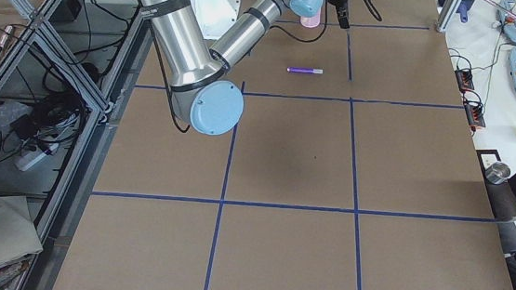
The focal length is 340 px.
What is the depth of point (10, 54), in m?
1.434
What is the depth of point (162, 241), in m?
0.959
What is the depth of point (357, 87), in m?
1.272
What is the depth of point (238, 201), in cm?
102.6
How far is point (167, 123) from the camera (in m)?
1.185
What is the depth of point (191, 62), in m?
0.674
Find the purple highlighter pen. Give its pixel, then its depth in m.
(297, 70), 1.312 m
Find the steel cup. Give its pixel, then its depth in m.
(497, 173), 1.084 m
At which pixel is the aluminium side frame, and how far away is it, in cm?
(63, 62), 174.9 cm
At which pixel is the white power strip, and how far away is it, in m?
(33, 158), 1.883 m
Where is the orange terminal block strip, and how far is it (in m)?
(473, 111), 1.294 m
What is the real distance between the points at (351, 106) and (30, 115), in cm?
192.0
